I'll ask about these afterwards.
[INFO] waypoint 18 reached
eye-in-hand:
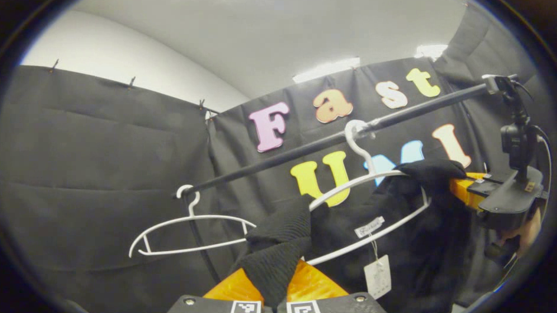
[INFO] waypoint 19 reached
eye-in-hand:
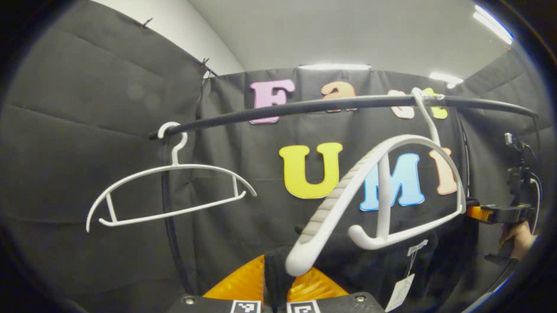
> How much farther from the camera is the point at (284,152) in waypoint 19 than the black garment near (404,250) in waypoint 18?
0.782 m
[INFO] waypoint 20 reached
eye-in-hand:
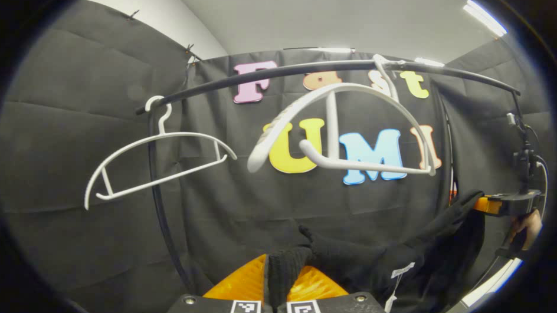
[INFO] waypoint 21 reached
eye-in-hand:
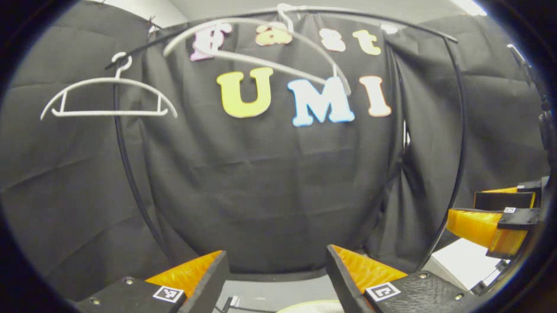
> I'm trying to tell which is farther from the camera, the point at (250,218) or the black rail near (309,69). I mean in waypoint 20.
The point at (250,218)
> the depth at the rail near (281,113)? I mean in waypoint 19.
~0.274 m
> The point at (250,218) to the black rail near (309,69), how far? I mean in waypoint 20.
~0.888 m
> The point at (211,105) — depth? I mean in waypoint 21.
~1.002 m
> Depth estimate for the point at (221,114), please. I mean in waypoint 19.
~1.163 m
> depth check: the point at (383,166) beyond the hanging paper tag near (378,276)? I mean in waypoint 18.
Yep
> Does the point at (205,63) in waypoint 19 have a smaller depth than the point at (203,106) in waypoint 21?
Nope
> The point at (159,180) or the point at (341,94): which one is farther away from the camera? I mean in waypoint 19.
The point at (341,94)
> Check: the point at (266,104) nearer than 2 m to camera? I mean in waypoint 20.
Yep
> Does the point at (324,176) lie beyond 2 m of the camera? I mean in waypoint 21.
Nope
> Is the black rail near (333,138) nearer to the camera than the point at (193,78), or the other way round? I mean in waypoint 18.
The black rail near (333,138)
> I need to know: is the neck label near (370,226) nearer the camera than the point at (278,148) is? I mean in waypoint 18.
Yep
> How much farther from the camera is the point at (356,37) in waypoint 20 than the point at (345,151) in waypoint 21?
0.936 m
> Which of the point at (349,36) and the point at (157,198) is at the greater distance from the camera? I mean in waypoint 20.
The point at (349,36)
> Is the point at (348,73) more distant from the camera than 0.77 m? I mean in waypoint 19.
Yep
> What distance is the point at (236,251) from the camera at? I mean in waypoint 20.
~0.916 m
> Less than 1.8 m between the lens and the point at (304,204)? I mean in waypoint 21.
Yep
